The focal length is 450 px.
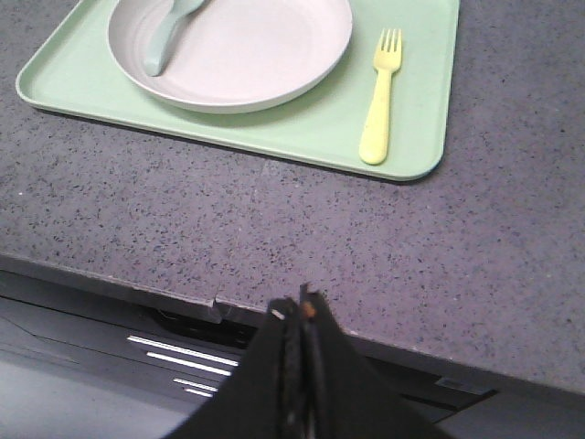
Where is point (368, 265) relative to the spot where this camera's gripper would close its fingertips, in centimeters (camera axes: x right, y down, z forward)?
(5.3, 0.8, 20.1)

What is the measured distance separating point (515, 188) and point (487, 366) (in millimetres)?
142

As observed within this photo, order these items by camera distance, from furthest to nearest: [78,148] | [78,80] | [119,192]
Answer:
[78,80] > [78,148] > [119,192]

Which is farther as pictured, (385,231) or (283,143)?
(283,143)

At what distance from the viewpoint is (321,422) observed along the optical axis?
6.5cm

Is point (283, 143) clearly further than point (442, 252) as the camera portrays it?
Yes

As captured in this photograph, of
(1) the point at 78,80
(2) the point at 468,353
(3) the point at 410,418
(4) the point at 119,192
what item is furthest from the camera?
(1) the point at 78,80

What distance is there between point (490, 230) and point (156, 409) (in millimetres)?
1025

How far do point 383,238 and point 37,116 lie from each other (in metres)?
0.31

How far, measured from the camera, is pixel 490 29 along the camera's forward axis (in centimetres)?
45.2

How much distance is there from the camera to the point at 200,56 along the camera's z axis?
0.43m

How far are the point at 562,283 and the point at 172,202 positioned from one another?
0.28m

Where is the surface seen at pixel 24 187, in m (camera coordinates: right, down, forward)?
(-0.208, -0.016, 0.356)

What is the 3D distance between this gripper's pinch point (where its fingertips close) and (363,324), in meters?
0.19

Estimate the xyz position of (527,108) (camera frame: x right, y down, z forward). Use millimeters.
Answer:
(207, -87, 395)

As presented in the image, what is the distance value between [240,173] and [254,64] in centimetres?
12.4

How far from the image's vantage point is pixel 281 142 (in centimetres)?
37.6

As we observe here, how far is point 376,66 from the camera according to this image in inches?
16.47

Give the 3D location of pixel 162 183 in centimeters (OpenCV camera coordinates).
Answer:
(-10.1, -2.0, 35.8)

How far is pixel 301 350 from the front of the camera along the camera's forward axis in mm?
93

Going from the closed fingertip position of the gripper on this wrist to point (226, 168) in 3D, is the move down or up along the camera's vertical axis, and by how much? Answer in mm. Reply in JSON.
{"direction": "up", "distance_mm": 64}

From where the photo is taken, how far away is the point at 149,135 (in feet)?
1.26

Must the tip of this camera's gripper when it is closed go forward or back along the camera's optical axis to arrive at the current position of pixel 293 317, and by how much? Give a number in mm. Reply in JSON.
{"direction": "back", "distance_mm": 17}

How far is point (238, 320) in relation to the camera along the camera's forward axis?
32.1cm

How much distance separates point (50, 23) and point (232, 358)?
1.382 feet

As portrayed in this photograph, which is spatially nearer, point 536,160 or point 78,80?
point 536,160

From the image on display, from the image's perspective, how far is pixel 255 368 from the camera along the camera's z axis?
80 mm
